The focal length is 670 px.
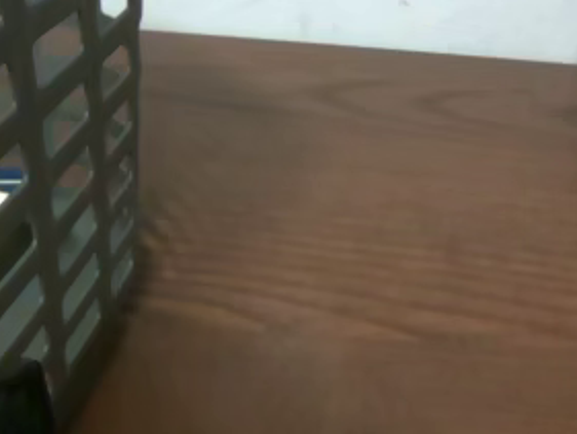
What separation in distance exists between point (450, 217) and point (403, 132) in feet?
0.326

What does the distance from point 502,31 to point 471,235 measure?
26.5cm

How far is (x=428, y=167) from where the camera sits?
0.439 meters

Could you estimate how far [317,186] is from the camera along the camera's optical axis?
421 mm

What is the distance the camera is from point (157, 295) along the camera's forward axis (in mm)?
346

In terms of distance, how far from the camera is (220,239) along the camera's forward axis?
1.251 ft

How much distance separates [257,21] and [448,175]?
0.845 feet

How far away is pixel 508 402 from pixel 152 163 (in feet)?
0.862

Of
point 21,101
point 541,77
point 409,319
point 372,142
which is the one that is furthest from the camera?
point 541,77

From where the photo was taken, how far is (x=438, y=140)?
1.528 ft

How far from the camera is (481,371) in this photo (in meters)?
0.304

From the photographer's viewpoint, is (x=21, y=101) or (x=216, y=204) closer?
(x=21, y=101)

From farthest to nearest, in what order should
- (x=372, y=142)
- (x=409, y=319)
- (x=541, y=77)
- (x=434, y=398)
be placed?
(x=541, y=77)
(x=372, y=142)
(x=409, y=319)
(x=434, y=398)

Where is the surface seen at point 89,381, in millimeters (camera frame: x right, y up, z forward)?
(-82, -68, 297)

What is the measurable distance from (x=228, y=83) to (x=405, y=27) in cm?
16.8

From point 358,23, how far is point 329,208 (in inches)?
9.65

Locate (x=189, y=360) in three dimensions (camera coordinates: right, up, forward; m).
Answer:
(-0.043, -0.064, 0.313)

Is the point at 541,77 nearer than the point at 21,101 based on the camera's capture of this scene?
No

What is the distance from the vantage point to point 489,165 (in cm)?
44.2

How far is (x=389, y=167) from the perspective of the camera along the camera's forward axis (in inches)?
17.27

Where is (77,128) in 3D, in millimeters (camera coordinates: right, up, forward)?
(-69, 30, 230)

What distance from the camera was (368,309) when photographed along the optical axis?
0.336m

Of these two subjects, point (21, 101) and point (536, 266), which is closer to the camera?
point (21, 101)
